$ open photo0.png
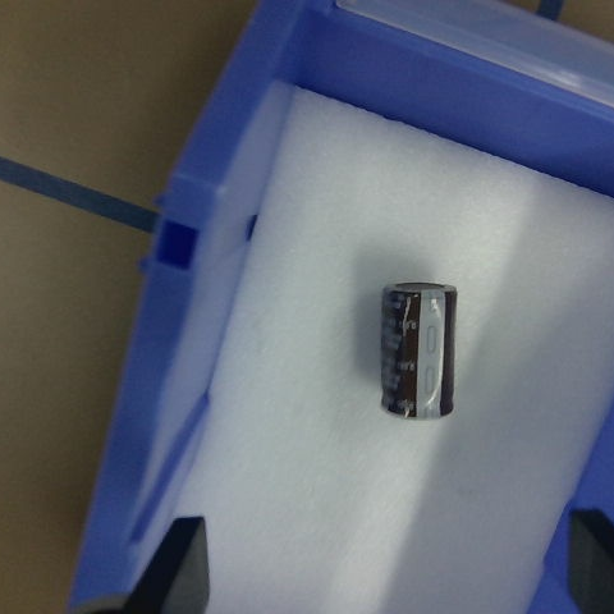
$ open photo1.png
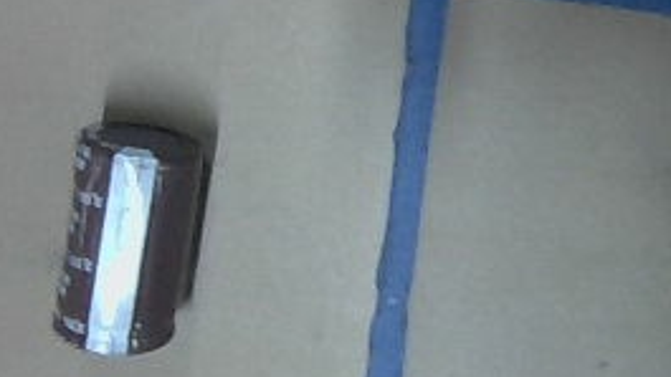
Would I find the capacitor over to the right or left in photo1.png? Left.
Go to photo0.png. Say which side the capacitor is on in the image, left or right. Right.
